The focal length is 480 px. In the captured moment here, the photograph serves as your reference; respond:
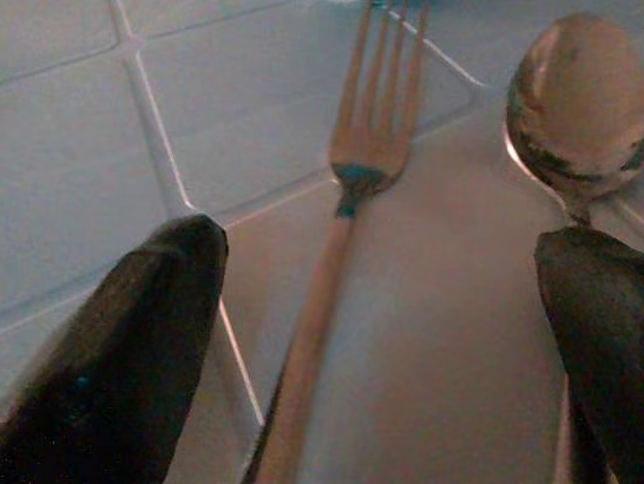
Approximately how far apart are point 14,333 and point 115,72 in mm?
109

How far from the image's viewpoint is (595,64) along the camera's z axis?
0.122 meters

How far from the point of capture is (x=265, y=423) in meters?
0.090

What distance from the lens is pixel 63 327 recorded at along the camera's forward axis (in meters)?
0.100

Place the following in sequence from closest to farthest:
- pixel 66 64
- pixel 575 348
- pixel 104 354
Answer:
1. pixel 104 354
2. pixel 575 348
3. pixel 66 64

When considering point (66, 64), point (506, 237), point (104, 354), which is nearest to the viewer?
point (104, 354)

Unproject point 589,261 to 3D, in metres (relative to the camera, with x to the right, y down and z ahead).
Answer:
(0.046, 0.003, 0.081)

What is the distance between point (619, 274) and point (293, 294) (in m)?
0.064

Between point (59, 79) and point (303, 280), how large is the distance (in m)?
0.129

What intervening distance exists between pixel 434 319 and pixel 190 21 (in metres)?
0.169

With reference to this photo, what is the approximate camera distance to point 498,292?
0.349 feet

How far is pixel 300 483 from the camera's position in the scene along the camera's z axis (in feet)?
0.272

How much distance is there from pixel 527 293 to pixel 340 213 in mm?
49

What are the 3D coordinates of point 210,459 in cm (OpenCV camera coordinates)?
(-2.0, 3.8, 8.6)

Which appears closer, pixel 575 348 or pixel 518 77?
pixel 575 348

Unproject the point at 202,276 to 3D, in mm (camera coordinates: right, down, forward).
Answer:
(-21, 6, 84)

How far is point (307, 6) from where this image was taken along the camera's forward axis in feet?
0.686

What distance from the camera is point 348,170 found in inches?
5.30

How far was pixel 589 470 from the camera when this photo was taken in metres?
0.083

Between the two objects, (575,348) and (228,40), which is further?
(228,40)

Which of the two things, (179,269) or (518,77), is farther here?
(518,77)

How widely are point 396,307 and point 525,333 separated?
27 millimetres

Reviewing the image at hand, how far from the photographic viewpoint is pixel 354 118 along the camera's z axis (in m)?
0.150
